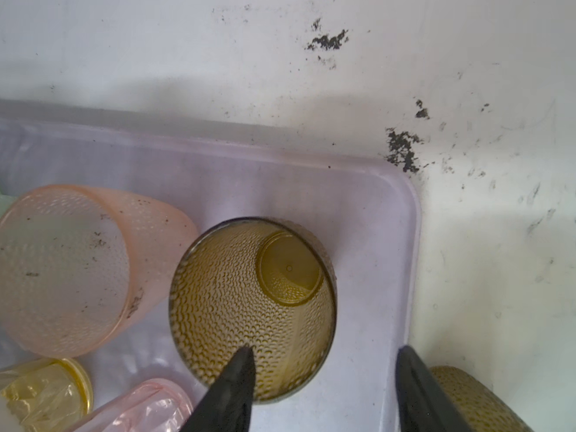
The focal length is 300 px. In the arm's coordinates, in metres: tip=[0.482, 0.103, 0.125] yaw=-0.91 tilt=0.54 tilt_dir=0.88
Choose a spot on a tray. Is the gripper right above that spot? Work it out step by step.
Tray: pixel (5, 141)
Where the gripper would land: (332, 324)
Gap right in the image ≈ -0.254 m
Gap up in the image ≈ 0.095 m
Image right, in the arm's axes = (cos(yaw), sin(yaw)) = (cos(-0.91), sin(-0.91)) = (0.614, -0.790)
Image up, in the arm's axes = (-sin(yaw), cos(yaw)) = (0.790, 0.614)
Move = gap right × image right + gap up × image up = -0.254 × (0.614, -0.790) + 0.095 × (0.790, 0.614) = (-0.081, 0.259) m
New position = tip + move = (0.482, 0.103) + (-0.081, 0.259) = (0.401, 0.362) m
Distance to move = √((-0.081)² + 0.259²) = 0.271 m
Lined up (within 0.02 m)? 0.271 ≥ 0.02, so no
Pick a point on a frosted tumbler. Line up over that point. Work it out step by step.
Frosted tumbler: pixel (87, 247)
Where the gripper would land: (332, 324)
Gap right in the image ≈ -0.156 m
Gap up in the image ≈ 0.025 m
Image right, in the arm's axes = (cos(yaw), sin(yaw)) = (cos(-0.91), sin(-0.91)) = (0.614, -0.790)
Image up, in the arm's axes = (-sin(yaw), cos(yaw)) = (0.790, 0.614)
Move = gap right × image right + gap up × image up = -0.156 × (0.614, -0.790) + 0.025 × (0.790, 0.614) = (-0.076, 0.139) m
New position = tip + move = (0.482, 0.103) + (-0.076, 0.139) = (0.406, 0.242) m
Distance to move = √((-0.076)² + 0.139²) = 0.158 m
Lined up before moving (within 0.02 m)? 0.158 ≥ 0.02, so no
